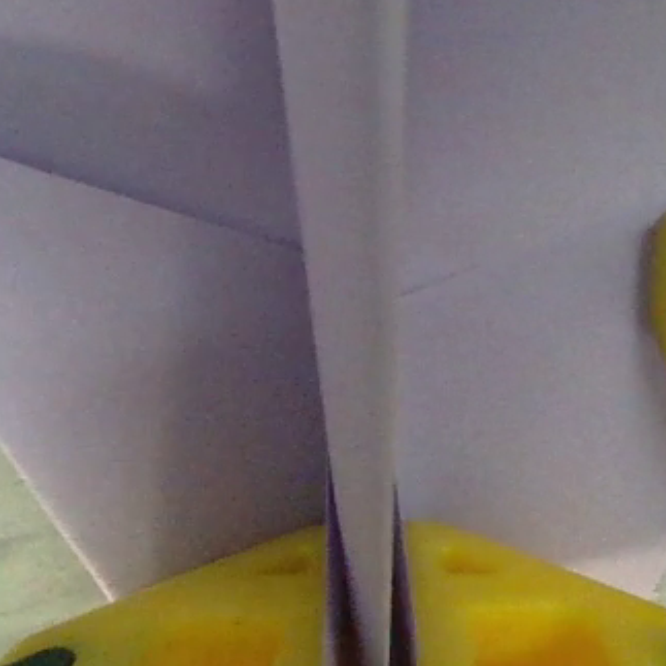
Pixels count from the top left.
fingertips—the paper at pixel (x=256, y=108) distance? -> It measures 5.3cm.
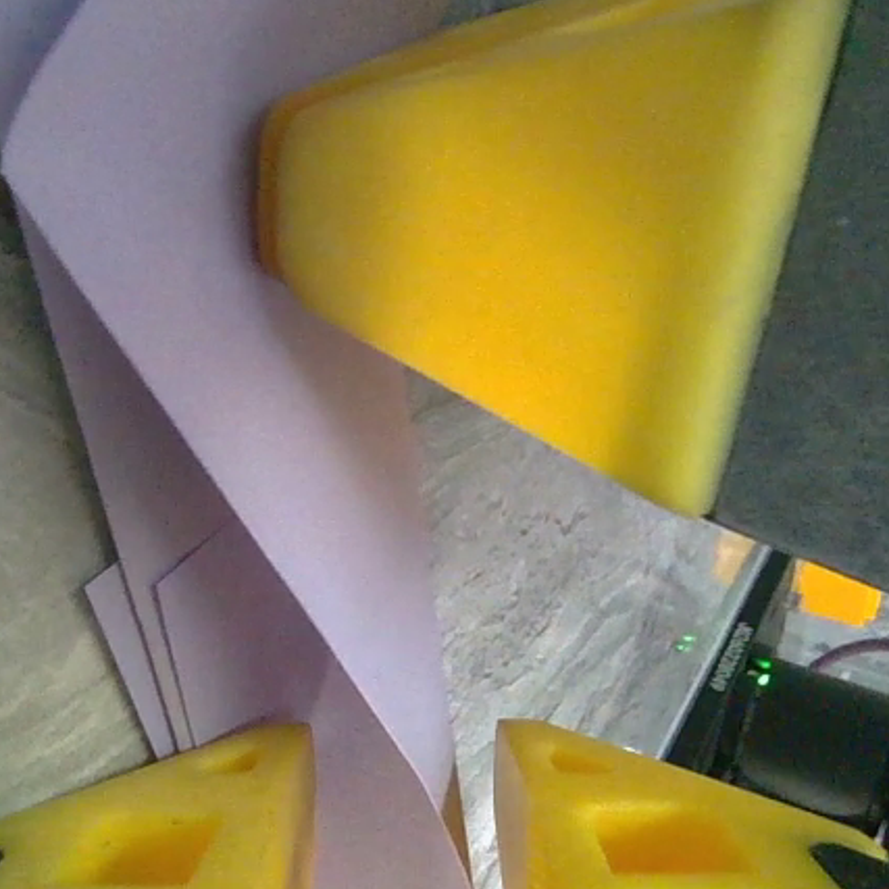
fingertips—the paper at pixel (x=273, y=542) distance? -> It measures 3.0cm.
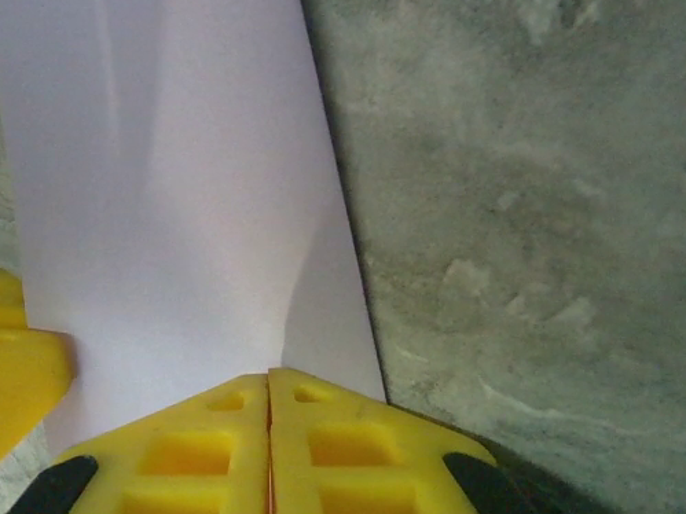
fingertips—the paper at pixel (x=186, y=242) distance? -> It measures 3.1cm.
